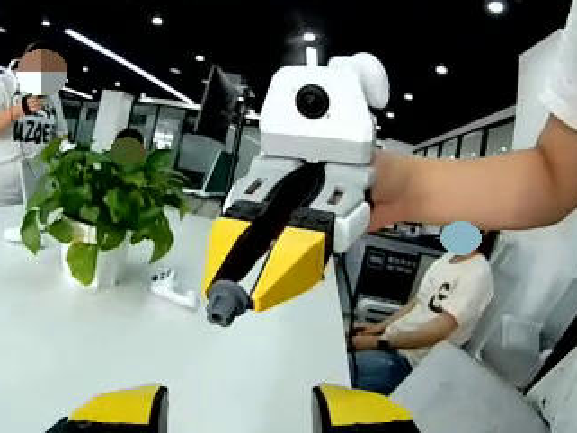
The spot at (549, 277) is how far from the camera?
1712 mm
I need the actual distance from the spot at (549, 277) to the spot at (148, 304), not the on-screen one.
2010 mm
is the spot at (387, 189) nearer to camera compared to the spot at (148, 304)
Yes
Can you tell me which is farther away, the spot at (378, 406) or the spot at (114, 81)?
The spot at (114, 81)
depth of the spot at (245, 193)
231 mm
